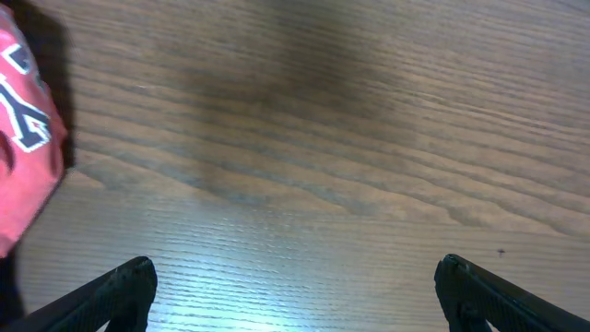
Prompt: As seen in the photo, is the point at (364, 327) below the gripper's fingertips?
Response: Yes

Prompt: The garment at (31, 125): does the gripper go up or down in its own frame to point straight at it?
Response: Up

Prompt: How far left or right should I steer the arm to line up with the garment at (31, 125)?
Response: Left: 5.5 in

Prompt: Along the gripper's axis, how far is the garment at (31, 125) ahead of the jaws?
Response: 3.1 in

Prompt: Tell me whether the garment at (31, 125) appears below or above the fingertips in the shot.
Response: Above

